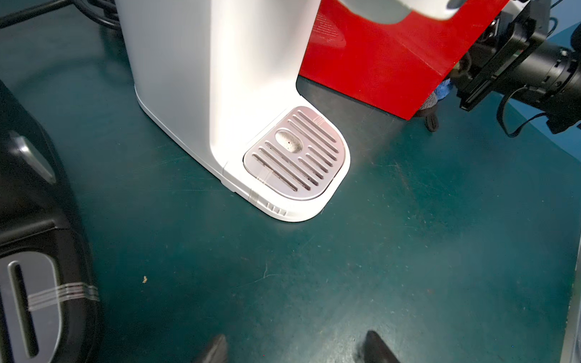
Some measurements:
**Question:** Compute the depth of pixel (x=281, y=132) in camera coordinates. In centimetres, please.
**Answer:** 21.4 centimetres

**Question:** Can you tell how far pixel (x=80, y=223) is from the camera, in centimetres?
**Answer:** 15.7 centimetres

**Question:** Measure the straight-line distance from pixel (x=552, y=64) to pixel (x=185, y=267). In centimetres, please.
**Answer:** 39.2 centimetres

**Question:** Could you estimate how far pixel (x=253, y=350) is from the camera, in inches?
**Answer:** 6.0 inches

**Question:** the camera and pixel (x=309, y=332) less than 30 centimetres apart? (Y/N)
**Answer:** Y

